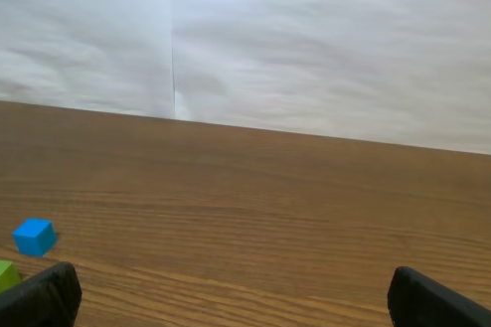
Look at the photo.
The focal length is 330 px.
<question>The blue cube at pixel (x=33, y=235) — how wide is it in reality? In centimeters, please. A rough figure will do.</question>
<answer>My estimate is 4 cm.</answer>
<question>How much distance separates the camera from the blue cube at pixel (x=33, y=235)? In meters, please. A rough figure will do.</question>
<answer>Maybe 0.32 m.</answer>
